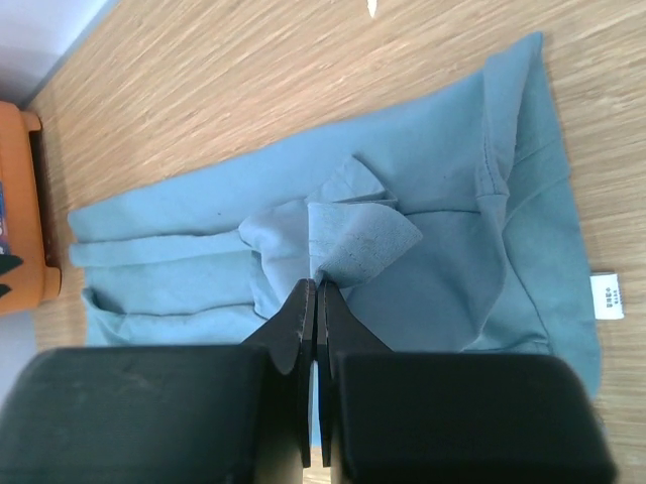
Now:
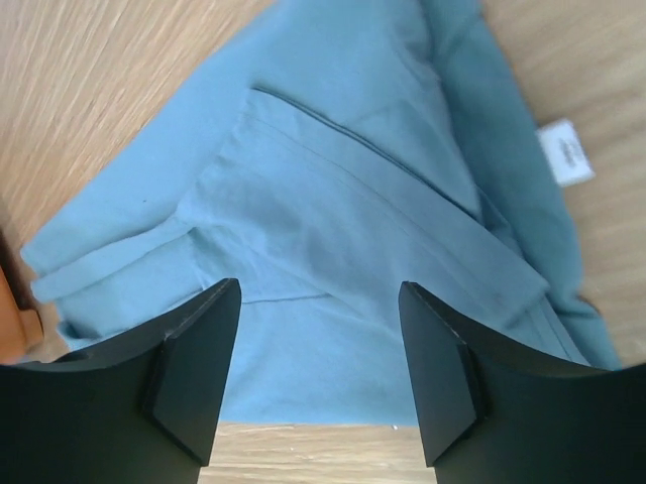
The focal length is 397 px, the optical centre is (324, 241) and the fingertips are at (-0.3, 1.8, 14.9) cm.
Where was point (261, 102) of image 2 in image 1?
[354, 169]
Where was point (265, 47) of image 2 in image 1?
[380, 132]
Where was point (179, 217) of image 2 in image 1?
[240, 233]
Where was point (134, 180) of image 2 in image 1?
[213, 192]
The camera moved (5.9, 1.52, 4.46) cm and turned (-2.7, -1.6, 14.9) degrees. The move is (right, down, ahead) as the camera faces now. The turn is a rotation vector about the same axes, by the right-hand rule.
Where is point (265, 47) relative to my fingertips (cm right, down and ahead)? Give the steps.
Same point in image 1: (380, 132)
Lens distortion: small
Corrected for the turn = (380, 132) rotated by (2.7, 1.6, -14.9) degrees = (359, 99)
Disparity in x = 359 - 265 = 94 px
Pixels from centre = 359 - 324 = 35 px
Depth = (focal length * move right - pixels from centre * move ahead) / disparity = (397 * 5.9 - 35 * 4.46) / 94 = (2342.3 - 156.1) / 94 = 2186.2 / 94 = 23.3 cm
Right of the camera = (x - centre x) * depth / focal length = (265 - 324) * 23.3 / 397 = -3.5 cm
Down from the camera = (y - centre y) * depth / focal length = (47 - 241) * 23.3 / 397 = -11.4 cm
From the fingertips = (right, down, depth) - fingertips = (-3.5, -11.4, 23.3) - (-0.3, 1.8, 14.9) = (-3.2, -13.2, 8.4) cm
Would closing now pinch that exact spot? no
